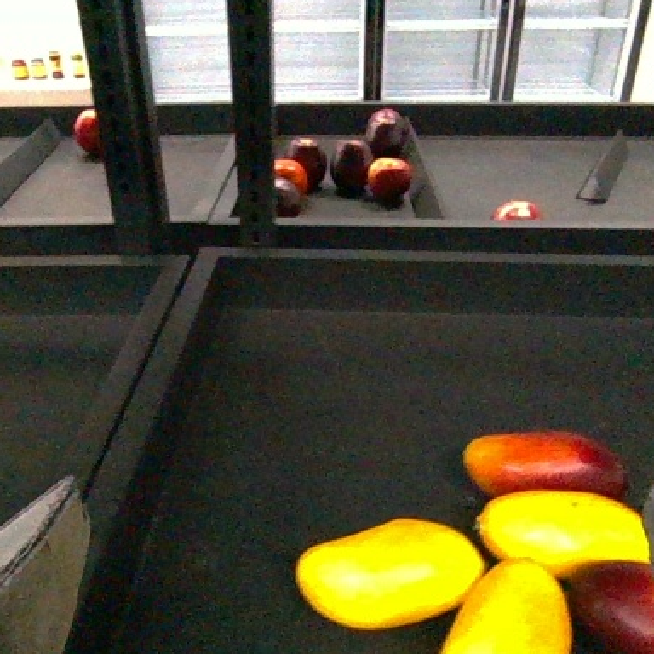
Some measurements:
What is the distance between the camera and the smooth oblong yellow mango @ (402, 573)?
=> About 46.6 centimeters.
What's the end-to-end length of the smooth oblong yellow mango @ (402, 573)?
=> I'd put the smooth oblong yellow mango @ (402, 573) at 12.6 centimeters.
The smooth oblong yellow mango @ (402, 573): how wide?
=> 7.1 centimeters or so.
